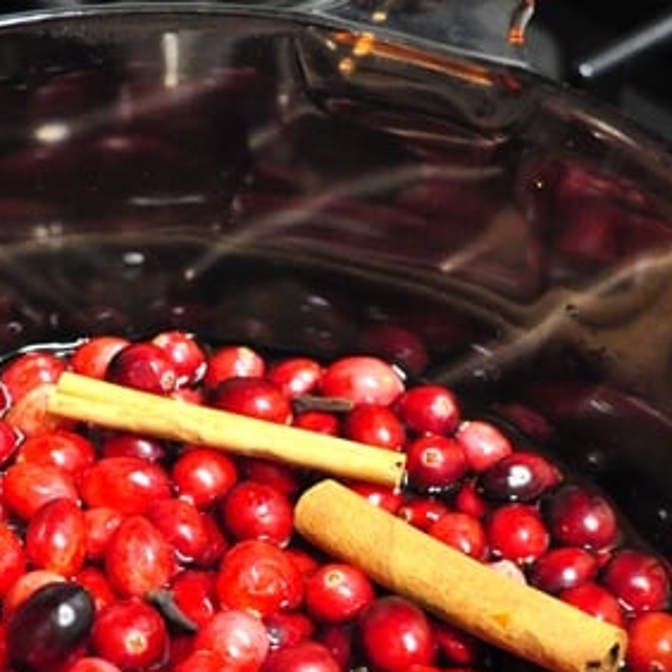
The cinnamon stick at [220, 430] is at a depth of 20.6 inches.
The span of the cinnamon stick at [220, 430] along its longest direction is 2.8 inches.
